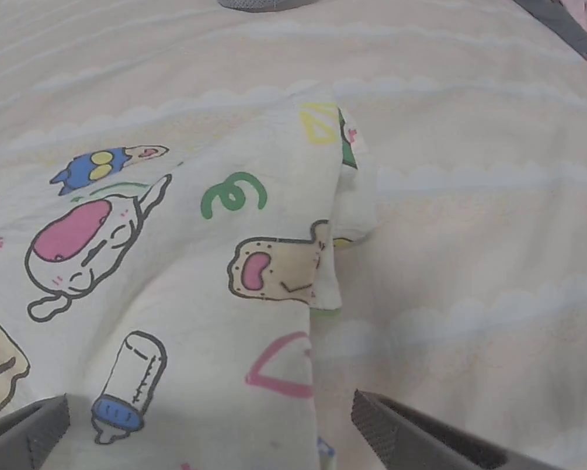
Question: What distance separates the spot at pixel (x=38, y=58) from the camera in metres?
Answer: 0.225 metres.

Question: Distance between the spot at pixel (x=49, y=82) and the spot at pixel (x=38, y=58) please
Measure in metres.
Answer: 0.077 metres.

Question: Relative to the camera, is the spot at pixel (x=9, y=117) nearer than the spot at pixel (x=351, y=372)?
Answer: No.

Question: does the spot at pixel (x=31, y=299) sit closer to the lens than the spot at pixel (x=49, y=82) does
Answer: Yes.

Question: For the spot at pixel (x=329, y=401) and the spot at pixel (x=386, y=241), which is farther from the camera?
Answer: The spot at pixel (x=386, y=241).

